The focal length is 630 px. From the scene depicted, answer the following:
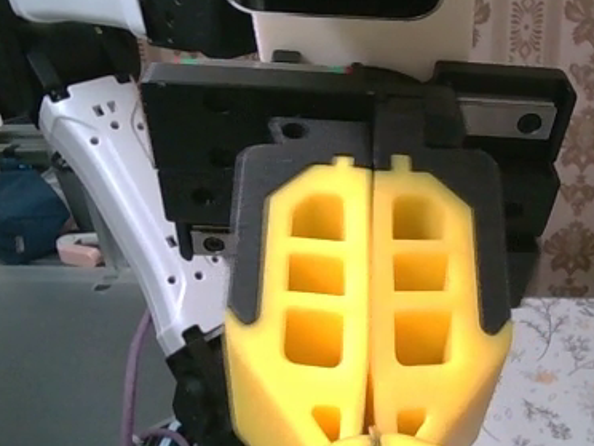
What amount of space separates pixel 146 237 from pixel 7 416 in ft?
0.972

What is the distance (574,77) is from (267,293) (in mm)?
603

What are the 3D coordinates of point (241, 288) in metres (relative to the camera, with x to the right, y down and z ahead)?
(-0.010, 0.012, 0.113)

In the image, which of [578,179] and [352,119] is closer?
[352,119]

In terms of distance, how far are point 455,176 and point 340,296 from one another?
0.113 feet

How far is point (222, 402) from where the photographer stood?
1.370ft

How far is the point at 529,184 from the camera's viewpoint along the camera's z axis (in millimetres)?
153

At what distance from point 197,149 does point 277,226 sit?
0.134 ft

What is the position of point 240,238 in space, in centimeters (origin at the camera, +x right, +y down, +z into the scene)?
(-1.0, 0.3, 11.8)

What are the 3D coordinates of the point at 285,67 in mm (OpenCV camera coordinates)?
(-3, -35, 143)

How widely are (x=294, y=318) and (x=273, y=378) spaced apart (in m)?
0.012

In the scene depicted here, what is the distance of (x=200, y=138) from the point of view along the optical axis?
0.147m

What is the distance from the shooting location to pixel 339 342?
11.1cm

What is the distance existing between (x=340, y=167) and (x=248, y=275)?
1.15 inches

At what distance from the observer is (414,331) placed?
0.112m

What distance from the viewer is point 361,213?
119mm

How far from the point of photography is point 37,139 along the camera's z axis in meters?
1.205

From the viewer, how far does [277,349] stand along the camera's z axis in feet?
0.352

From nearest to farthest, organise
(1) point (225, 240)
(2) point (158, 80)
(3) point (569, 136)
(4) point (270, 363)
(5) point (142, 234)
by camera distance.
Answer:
(4) point (270, 363)
(2) point (158, 80)
(1) point (225, 240)
(5) point (142, 234)
(3) point (569, 136)

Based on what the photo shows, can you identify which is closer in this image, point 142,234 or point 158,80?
point 158,80

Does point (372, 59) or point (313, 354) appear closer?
point (313, 354)

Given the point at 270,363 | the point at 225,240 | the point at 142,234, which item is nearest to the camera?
the point at 270,363

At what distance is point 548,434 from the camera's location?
49.9 centimetres
